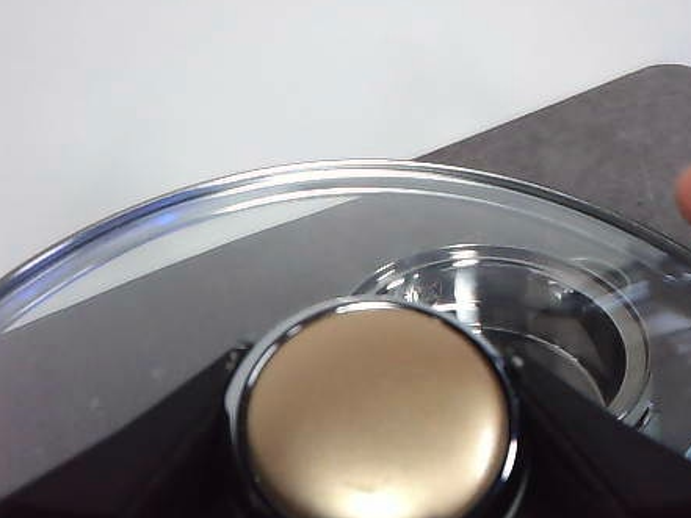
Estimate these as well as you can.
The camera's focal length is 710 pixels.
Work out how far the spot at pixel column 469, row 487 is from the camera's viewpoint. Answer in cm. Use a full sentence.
From the lens, the spot at pixel column 469, row 487 is about 9.1 centimeters away.

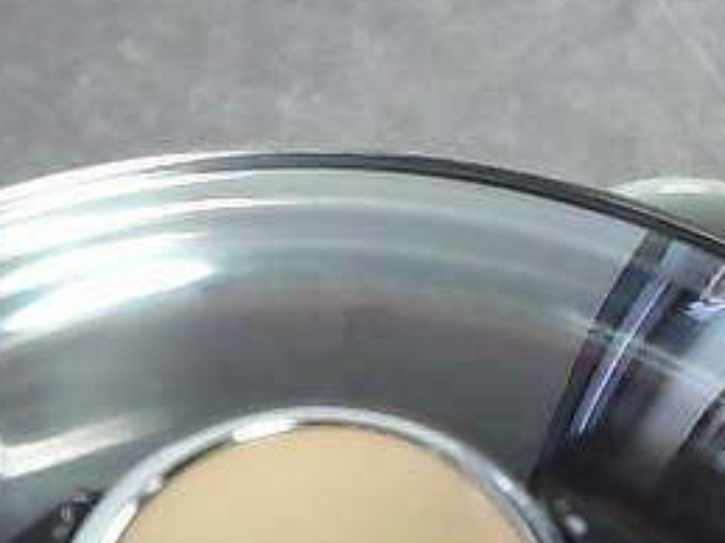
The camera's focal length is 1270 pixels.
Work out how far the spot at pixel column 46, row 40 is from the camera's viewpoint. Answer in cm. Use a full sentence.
From the lens, the spot at pixel column 46, row 40 is about 46.3 centimeters away.

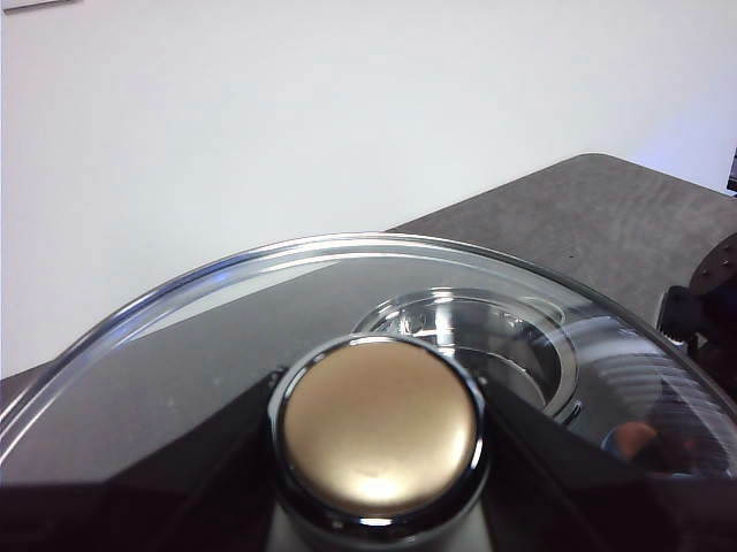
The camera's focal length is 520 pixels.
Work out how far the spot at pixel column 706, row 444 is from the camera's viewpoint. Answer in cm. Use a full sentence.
From the lens, the spot at pixel column 706, row 444 is about 16.2 centimeters away.

